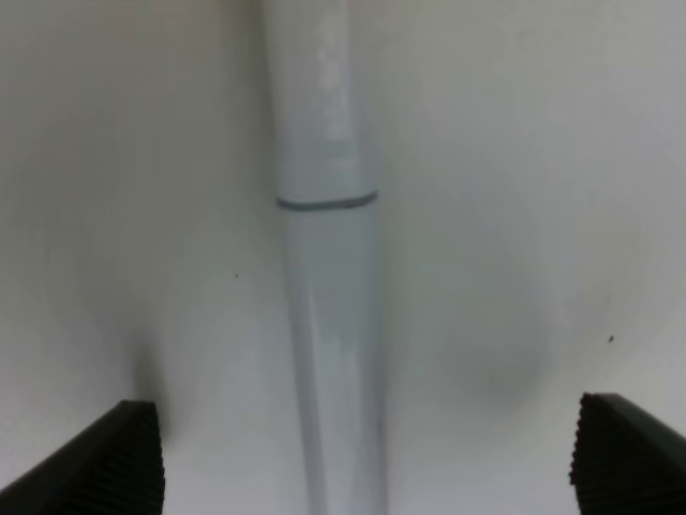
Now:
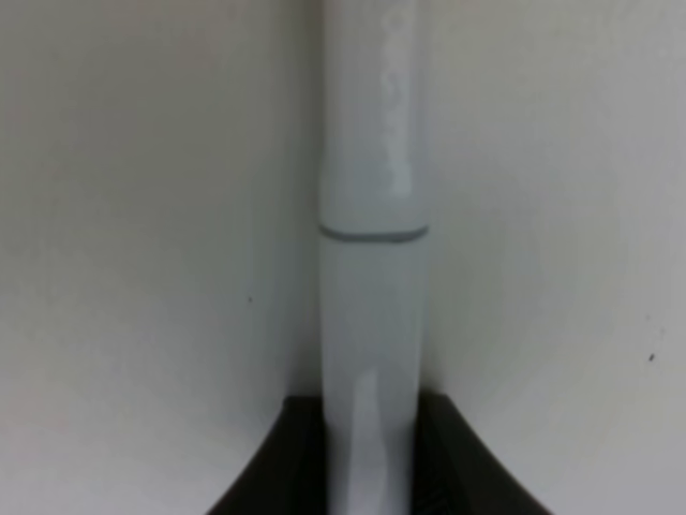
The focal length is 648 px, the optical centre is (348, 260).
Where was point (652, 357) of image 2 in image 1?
[611, 339]
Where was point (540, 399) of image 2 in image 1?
[512, 374]
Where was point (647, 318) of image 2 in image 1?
[611, 298]
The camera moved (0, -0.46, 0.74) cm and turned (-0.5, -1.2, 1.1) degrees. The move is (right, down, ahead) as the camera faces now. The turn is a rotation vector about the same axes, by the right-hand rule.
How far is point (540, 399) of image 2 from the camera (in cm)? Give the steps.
In image 1: (512, 374)
Lens distortion: small
Without the rotation = (512, 374) rotated by (0.5, 1.2, -1.1) degrees = (528, 365)
Parallax in y = 365 - 399 = -34 px
Pixels from centre = 365 - 260 = 105 px
Depth = (focal length × move down - pixels from centre × move ahead) / parallax = (648 × (-0.46) - 105 × 0.74) / (-34) = (-298.08 - 77.7) / (-34) = -375.78 / (-34) = 11.1 cm
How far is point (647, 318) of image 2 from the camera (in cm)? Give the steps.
In image 1: (611, 298)
Lens distortion: small
Without the rotation = (611, 298) rotated by (0.5, 1.2, -1.1) degrees = (627, 287)
Parallax in y = 287 - 318 = -31 px
Pixels from centre = 287 - 260 = 27 px
Depth = (focal length × move down - pixels from centre × move ahead) / parallax = (648 × (-0.46) - 27 × 0.74) / (-31) = (-298.08 - 19.98) / (-31) = -318.06 / (-31) = 10.3 cm
